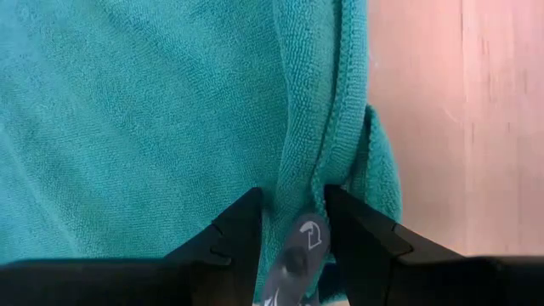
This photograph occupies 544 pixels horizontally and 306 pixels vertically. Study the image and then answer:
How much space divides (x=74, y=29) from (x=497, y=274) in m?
0.17

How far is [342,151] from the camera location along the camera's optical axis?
0.10m

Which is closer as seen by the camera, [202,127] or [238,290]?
[238,290]

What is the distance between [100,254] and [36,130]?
6.9cm

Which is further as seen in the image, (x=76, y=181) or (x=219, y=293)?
(x=76, y=181)

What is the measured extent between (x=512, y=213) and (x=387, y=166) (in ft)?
0.16

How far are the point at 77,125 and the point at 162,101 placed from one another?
0.05 m

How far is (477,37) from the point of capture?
96mm

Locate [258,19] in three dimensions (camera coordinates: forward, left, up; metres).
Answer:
(0.107, 0.005, 0.052)

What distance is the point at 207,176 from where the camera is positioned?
0.12 metres

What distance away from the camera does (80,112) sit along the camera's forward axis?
0.425 ft

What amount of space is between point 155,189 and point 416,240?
10.4 cm

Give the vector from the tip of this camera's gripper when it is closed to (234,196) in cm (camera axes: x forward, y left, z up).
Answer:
(0.6, 2.6, 0.1)

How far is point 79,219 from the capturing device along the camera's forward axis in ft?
0.43

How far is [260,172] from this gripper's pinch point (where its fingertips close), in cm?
1.9

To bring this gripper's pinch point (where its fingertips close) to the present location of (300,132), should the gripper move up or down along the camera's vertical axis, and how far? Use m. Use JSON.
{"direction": "up", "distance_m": 0.026}

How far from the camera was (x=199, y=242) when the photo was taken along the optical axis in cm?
6.3

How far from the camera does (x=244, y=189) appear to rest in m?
0.11

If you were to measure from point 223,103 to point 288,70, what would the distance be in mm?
31

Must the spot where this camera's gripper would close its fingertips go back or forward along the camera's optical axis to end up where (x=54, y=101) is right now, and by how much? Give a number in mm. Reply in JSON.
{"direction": "forward", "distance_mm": 23}

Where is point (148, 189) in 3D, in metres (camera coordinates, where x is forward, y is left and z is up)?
(0.125, 0.055, -0.016)

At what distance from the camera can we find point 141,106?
121 mm

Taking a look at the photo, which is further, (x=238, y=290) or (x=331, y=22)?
(x=331, y=22)

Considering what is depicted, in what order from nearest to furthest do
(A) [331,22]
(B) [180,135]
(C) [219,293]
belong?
(C) [219,293], (A) [331,22], (B) [180,135]

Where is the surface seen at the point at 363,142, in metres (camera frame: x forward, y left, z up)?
(0.101, -0.034, 0.004)

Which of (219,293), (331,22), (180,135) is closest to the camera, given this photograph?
(219,293)

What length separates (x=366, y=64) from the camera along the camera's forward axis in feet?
0.32
